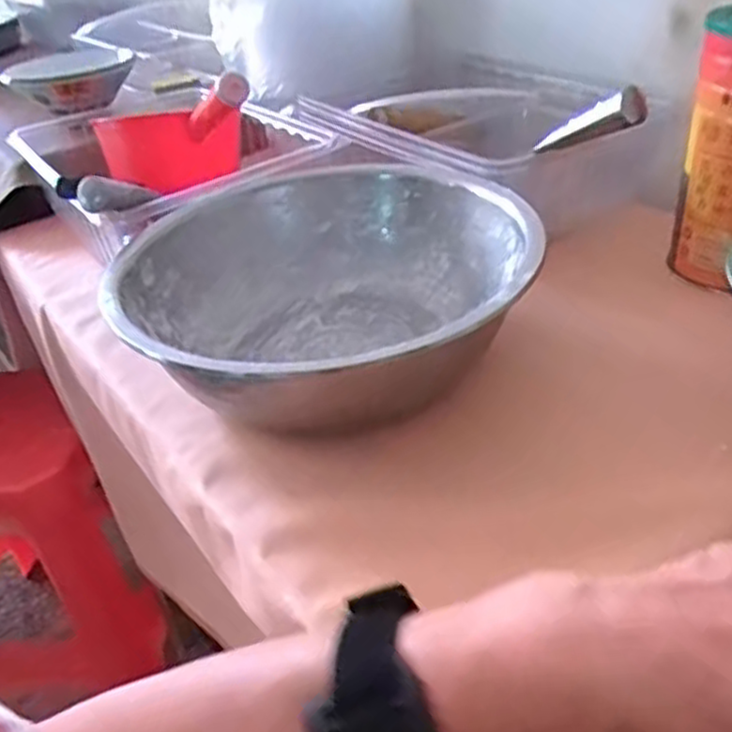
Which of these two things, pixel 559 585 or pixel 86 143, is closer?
pixel 559 585

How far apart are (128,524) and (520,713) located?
0.956 metres

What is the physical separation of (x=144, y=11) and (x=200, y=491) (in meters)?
1.341

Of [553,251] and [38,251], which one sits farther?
[38,251]

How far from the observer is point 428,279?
0.723 meters

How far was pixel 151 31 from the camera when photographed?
5.093ft

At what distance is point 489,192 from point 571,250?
0.496ft

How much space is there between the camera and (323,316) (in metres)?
0.703

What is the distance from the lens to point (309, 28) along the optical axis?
985 mm

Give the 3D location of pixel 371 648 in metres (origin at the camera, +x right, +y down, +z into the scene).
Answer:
(0.002, 0.088, 0.234)

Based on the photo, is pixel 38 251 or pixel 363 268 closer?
pixel 363 268

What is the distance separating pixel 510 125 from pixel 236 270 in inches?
17.34

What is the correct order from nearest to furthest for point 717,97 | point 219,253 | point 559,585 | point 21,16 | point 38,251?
point 559,585 < point 717,97 < point 219,253 < point 38,251 < point 21,16

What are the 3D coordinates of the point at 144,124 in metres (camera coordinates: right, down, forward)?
(-0.247, -0.270, 0.836)

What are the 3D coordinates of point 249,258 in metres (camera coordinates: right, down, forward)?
(-0.113, -0.104, 0.725)

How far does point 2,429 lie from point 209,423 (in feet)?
1.996

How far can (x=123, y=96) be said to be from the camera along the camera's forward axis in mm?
1123

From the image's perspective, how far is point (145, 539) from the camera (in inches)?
43.73

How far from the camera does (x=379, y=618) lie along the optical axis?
24.4 centimetres

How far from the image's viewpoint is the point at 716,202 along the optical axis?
2.106ft

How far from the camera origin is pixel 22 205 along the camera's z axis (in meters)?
0.958

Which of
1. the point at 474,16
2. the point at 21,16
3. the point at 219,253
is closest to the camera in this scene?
the point at 219,253

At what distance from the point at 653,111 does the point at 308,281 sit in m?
0.403
